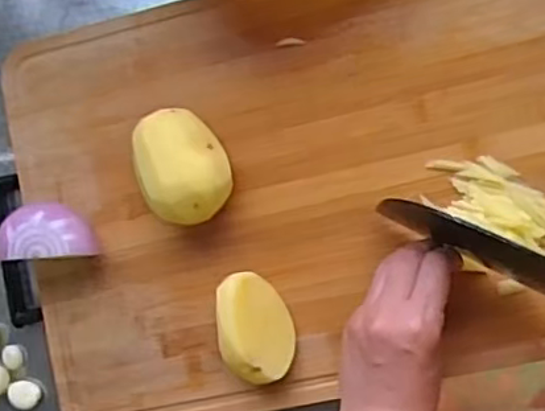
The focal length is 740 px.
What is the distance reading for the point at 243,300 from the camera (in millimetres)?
516

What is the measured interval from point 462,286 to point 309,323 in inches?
4.50

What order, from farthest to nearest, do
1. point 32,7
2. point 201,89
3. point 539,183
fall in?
1. point 32,7
2. point 201,89
3. point 539,183

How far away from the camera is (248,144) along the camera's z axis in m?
0.55

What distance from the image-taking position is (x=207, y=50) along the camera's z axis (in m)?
0.56

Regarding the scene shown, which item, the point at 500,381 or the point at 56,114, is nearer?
the point at 56,114

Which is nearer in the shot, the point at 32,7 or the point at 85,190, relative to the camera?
the point at 85,190

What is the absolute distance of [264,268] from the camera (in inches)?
21.48

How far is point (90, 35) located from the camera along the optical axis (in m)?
0.58

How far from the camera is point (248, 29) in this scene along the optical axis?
0.56 metres

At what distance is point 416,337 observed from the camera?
438 millimetres

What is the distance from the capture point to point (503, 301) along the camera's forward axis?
0.51 metres

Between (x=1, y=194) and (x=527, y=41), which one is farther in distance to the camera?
(x=1, y=194)

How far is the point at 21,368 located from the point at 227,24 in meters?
0.32

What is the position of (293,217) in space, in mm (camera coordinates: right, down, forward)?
(16, 9, 544)

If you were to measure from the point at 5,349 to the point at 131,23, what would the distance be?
0.28m

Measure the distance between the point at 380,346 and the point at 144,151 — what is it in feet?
0.69

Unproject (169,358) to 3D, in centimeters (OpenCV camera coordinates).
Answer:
(-7.7, 11.5, 56.7)

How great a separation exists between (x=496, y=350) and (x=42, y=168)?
0.37 meters

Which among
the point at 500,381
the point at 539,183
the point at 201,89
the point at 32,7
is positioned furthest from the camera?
the point at 32,7

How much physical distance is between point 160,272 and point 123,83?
147mm

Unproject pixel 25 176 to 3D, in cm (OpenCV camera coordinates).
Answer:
(-19.4, -2.3, 59.6)

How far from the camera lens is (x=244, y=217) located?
54.7cm
